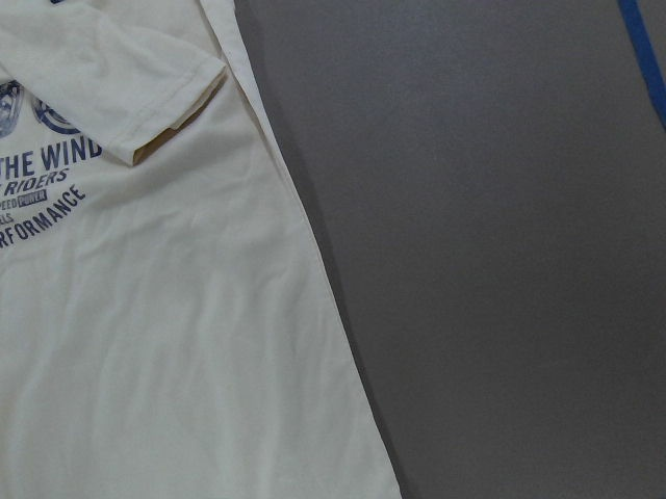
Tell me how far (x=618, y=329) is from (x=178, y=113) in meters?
0.27

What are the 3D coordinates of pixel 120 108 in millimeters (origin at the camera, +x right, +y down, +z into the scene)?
(-130, -85, 292)

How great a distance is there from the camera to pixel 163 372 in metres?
0.28

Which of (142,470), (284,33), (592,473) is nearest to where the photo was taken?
(592,473)

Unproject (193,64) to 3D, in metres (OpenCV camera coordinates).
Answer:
(-0.086, -0.112, 0.293)

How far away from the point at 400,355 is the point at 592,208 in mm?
132

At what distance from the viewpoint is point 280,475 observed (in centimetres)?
26.0

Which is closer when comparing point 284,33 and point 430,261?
point 430,261

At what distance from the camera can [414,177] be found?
0.28m

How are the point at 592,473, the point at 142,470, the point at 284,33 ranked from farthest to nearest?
the point at 284,33 → the point at 142,470 → the point at 592,473

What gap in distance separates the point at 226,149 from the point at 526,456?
0.24 metres

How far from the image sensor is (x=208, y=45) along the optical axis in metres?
0.30

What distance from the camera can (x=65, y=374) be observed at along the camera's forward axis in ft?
0.92

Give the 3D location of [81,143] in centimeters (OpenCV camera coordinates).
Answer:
(-15.9, -6.5, 30.2)

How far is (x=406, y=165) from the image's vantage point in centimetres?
27.7

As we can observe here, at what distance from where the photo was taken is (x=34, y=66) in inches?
11.91

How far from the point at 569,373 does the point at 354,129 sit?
179mm

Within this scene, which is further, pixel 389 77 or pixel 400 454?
pixel 389 77

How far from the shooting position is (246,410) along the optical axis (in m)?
0.27

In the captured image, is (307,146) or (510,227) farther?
(307,146)

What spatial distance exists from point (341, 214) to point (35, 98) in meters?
0.21

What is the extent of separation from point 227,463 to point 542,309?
191 mm

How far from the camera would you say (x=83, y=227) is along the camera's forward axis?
29.3cm
